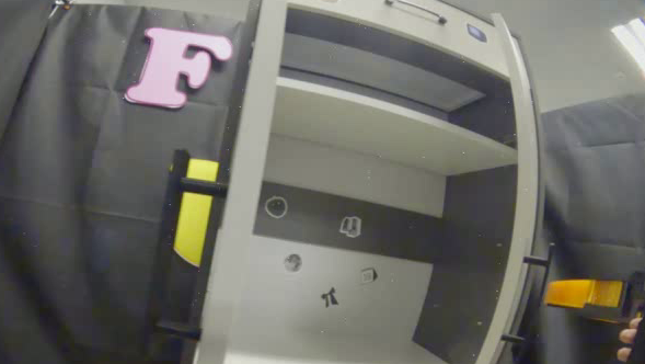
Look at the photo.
Operator: Check: the spot at (392, 106) nearer than 0.93 meters to camera?
Robot: yes
Operator: The spot at (124, 137) — depth (meters)? Leave out the unit.
Robot: 0.828
Operator: How far do you reckon the spot at (69, 220) is from the spot at (177, 86) (meters)? Leave out the unit.
Robot: 0.541
Operator: How far is the spot at (241, 363) from me, looking through this camera (meters)? Leave out the unit.
Robot: 0.447
Operator: Camera distance of the spot at (177, 86) (meters)? Leave out the unit.
Robot: 0.939
